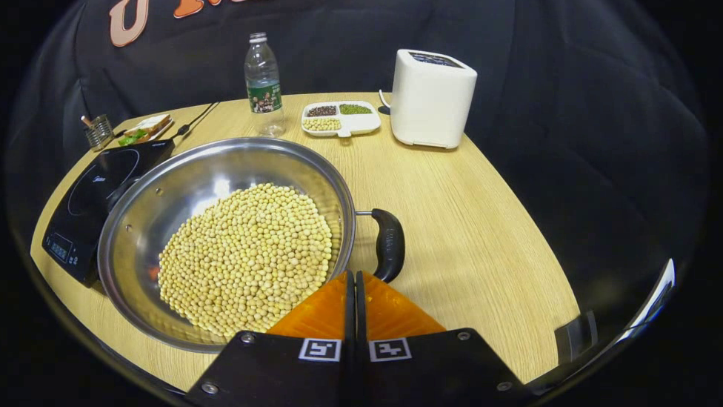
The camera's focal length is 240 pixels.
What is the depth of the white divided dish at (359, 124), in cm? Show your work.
True size ~ 15.8 cm
Edges: (301, 118), (379, 118)
Size in pixels = 379 - 301 = 78 px
Distance = focal length * true size / size in pixels = 240 * 15.8 / 78 = 48.6 cm
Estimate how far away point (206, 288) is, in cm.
17.6
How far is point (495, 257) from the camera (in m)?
0.216
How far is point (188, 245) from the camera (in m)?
0.213
